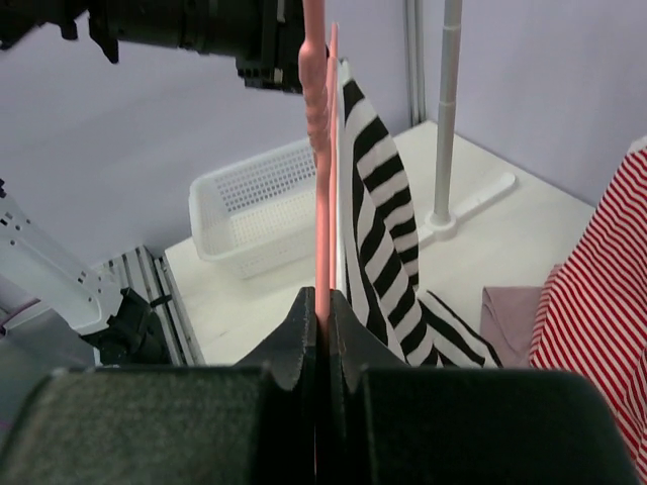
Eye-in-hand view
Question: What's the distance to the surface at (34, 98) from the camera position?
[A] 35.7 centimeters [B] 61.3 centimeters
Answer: B

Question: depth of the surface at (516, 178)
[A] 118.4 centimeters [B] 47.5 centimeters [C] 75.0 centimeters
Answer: C

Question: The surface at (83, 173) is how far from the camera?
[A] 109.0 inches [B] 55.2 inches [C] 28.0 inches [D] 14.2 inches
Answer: C

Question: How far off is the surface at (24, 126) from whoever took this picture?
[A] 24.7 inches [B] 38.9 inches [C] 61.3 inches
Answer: A

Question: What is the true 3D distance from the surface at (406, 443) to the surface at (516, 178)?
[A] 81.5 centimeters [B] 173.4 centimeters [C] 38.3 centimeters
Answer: A

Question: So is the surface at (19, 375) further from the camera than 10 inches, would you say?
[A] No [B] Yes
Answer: B

